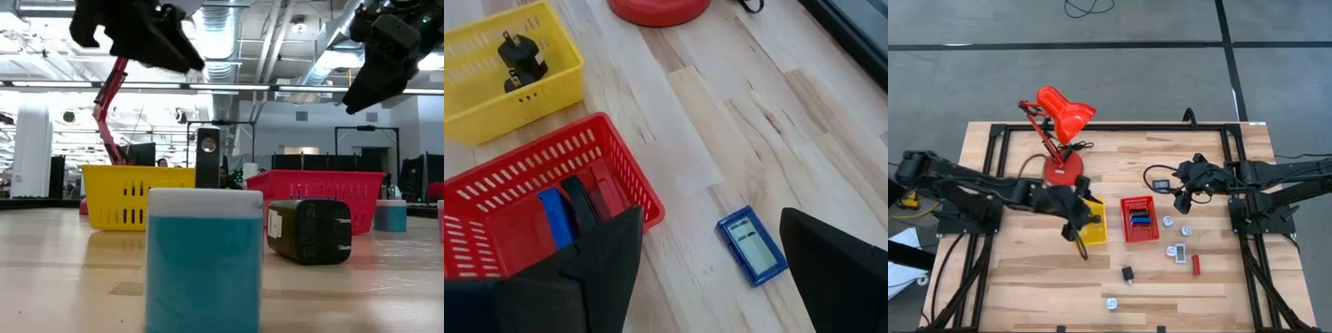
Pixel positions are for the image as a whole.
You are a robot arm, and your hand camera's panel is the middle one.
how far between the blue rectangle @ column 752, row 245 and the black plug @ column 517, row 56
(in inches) roughly 11.7 in
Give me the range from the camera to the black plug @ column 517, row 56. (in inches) roughly 12.1 in
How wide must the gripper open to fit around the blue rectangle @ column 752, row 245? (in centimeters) roughly 3.6 cm
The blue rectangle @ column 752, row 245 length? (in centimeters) roughly 6.3 cm
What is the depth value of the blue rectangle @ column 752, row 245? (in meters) roughly 0.260 m
